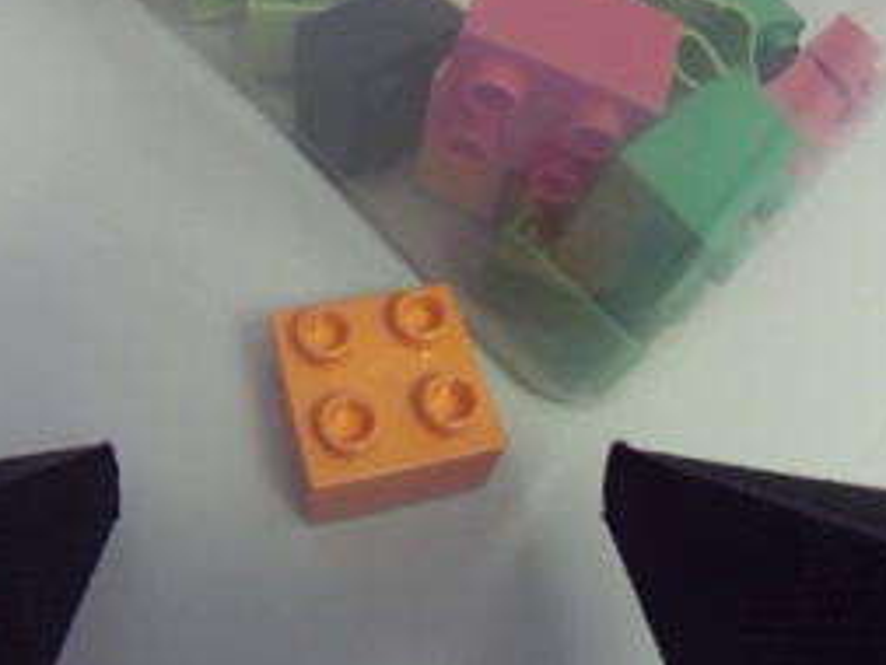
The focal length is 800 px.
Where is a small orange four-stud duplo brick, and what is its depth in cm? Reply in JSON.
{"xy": [390, 411], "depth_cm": 12.1}
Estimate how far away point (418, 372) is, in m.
0.12
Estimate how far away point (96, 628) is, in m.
0.11
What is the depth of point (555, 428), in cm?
14.3
